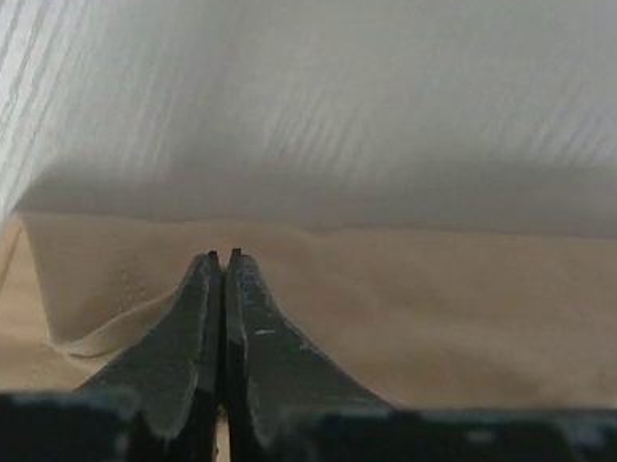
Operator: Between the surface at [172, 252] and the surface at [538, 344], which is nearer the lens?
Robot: The surface at [172, 252] is nearer the lens.
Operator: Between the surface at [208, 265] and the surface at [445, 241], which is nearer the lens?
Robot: The surface at [208, 265] is nearer the lens.
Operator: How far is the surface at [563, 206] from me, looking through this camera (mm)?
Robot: Roughly 209 millimetres from the viewpoint.
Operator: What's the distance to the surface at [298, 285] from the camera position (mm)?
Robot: Depth: 201 millimetres.
